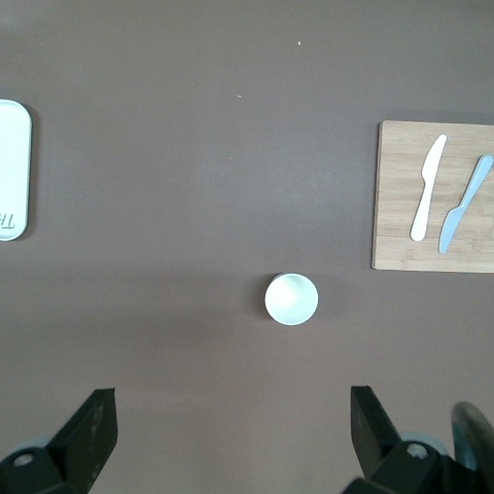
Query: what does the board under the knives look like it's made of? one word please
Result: wood
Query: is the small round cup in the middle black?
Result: no, it's white
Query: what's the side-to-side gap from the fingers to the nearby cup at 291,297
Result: 62 mm to the right
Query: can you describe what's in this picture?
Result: a grey surface seen from above with a small white cup, a wooden board holding a white knife and a light blue knife, part of a white rounded object at the left edge, and dark gripper fingers at the bottom.
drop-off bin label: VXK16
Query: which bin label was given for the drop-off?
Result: VXK16
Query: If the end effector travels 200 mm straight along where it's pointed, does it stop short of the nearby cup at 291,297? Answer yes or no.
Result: Yes
